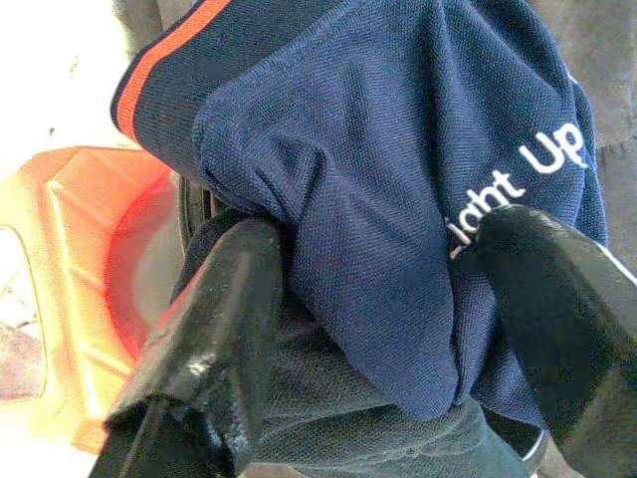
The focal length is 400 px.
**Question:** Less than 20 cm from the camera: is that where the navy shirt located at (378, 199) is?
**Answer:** Yes.

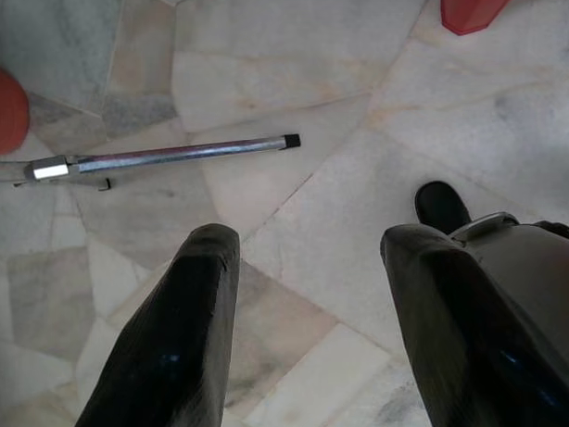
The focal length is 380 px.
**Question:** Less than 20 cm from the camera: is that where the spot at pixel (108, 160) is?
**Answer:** No.

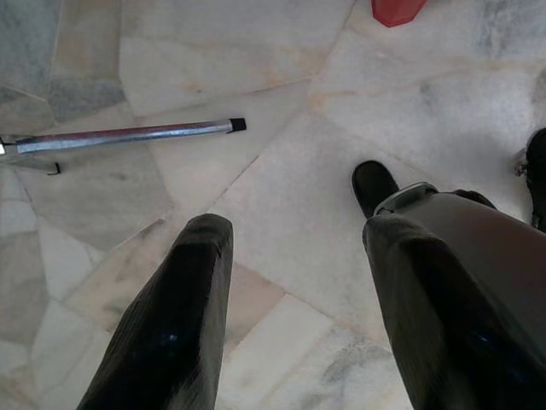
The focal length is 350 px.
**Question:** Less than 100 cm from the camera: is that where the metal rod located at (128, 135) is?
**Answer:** Yes.

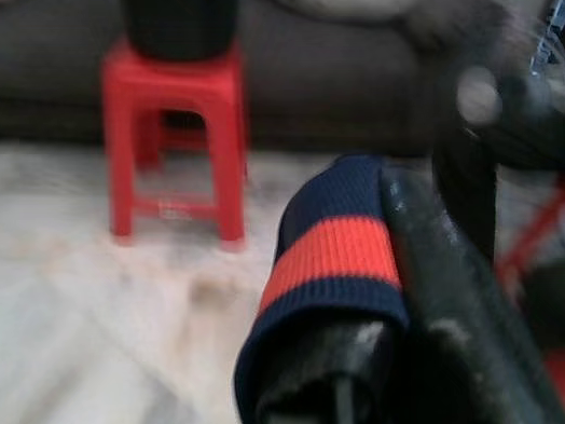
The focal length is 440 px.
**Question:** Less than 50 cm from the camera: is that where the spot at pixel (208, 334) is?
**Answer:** No.

